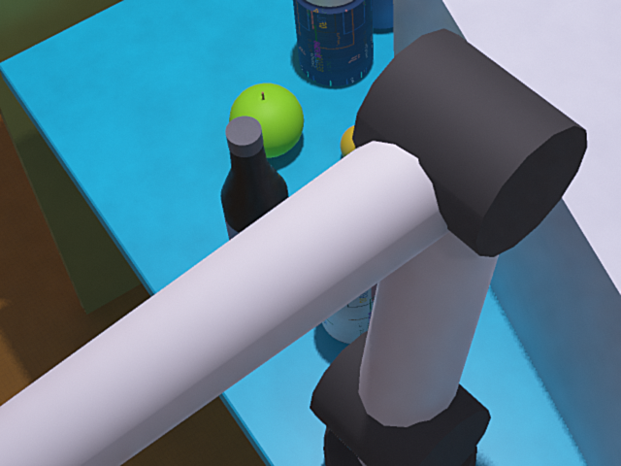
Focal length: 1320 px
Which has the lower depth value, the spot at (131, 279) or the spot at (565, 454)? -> The spot at (565, 454) is closer.
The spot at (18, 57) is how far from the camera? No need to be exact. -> Roughly 1.4 m from the viewpoint.
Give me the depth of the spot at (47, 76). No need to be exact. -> 1.4 m or so.
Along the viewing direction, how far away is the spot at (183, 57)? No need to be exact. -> The spot at (183, 57) sits about 1.4 m away.
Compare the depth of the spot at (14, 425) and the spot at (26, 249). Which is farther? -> I think the spot at (26, 249).
